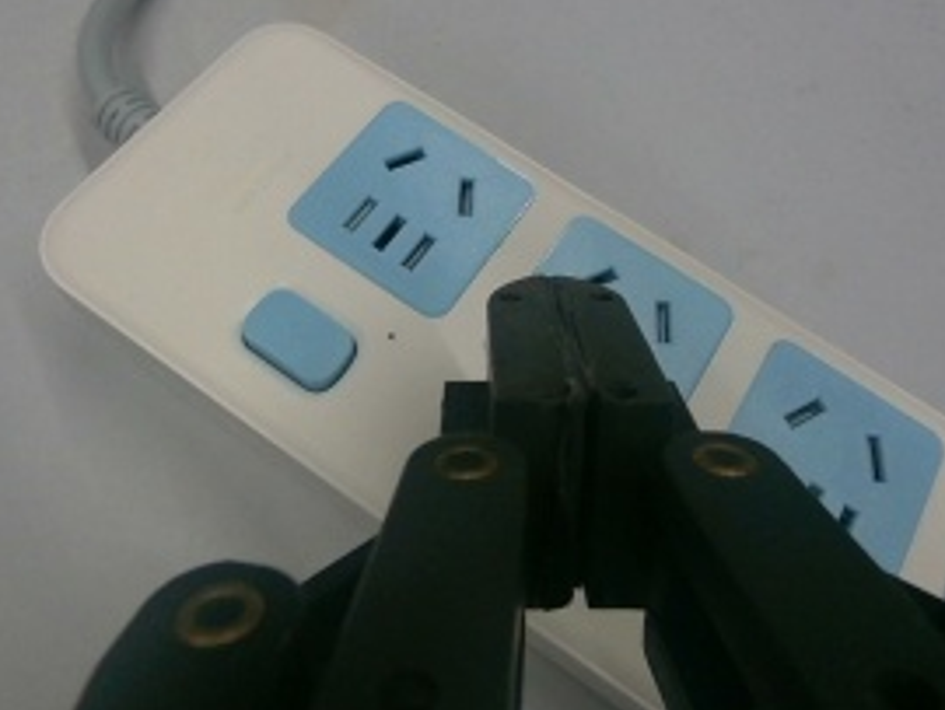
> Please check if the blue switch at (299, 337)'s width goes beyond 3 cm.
no
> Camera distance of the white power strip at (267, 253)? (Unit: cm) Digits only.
13.1
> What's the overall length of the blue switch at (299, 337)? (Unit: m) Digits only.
0.018
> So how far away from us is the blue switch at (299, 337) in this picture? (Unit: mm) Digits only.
125
